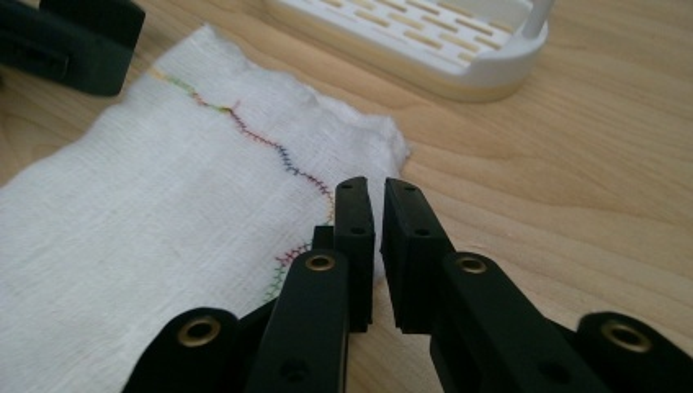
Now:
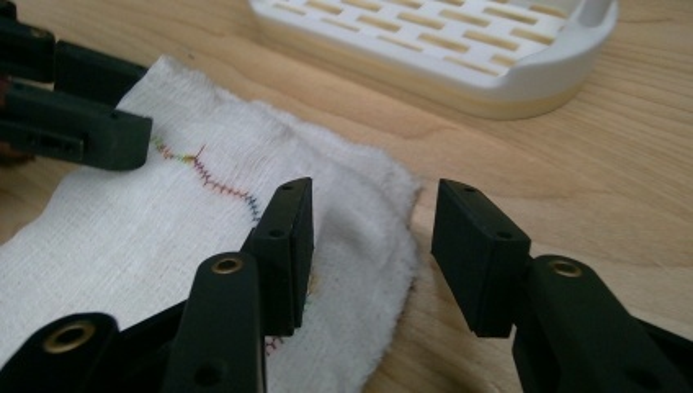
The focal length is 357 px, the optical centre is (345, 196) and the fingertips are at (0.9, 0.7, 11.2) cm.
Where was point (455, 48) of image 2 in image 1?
[432, 45]
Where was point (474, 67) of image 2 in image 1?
[446, 60]
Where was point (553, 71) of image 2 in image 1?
[503, 66]
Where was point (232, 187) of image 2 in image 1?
[265, 137]
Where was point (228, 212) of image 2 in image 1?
[260, 154]
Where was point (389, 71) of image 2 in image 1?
[380, 56]
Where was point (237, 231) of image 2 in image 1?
[270, 170]
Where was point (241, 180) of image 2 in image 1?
[272, 133]
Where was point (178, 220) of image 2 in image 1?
[217, 155]
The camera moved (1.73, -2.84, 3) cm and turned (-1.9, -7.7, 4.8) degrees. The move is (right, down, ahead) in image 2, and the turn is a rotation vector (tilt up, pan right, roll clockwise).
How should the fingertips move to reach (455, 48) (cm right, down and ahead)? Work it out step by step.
Same point in image 1: (432, 45)
Lens distortion: small
With the camera's turn undone = (432, 45) rotated by (1.9, 7.7, -4.8) degrees = (472, 15)
Disparity in y = 15 − 48 = -33 px
Pixels from centre = 15 − 196 = -181 px
Depth = (focal length × move down − pixels from centre × move ahead) / disparity = (357 × (-2.84) − (-181) × 3) / (-33) = (-1013.88 − (-543)) / (-33) = -470.88 / (-33) = 14.3 cm
Right of the camera = (x − centre x) × depth / focal length = (455 − 345) × 14.3 / 357 = 4.4 cm
Down from the camera = (y − centre y) × depth / focal length = (48 − 196) × 14.3 / 357 = -5.9 cm
Offset = (right, down, depth) − fingertips = (4.4, -5.9, 14.3) − (0.9, 0.7, 11.2) = (3.5, -6.6, 3.1) cm
Is that point where the fingertips would close? no
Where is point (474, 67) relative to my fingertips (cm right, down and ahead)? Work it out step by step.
Same point in image 1: (446, 60)
Lens distortion: small
With the camera's turn undone = (446, 60) rotated by (1.9, 7.7, -4.8) degrees = (489, 29)
Disparity in y = 29 − 67 = -38 px
Pixels from centre = 29 − 196 = -167 px
Depth = (focal length × move down − pixels from centre × move ahead) / disparity = (357 × (-2.84) − (-167) × 3) / (-38) = (-1013.88 − (-501)) / (-38) = -512.88 / (-38) = 13.5 cm
Right of the camera = (x − centre x) × depth / focal length = (474 − 345) × 13.5 / 357 = 4.9 cm
Down from the camera = (y − centre y) × depth / focal length = (67 − 196) × 13.5 / 357 = -4.9 cm
Offset = (right, down, depth) − fingertips = (4.9, -4.9, 13.5) − (0.9, 0.7, 11.2) = (4.0, -5.6, 2.3) cm
Is that point where the fingertips would close? no
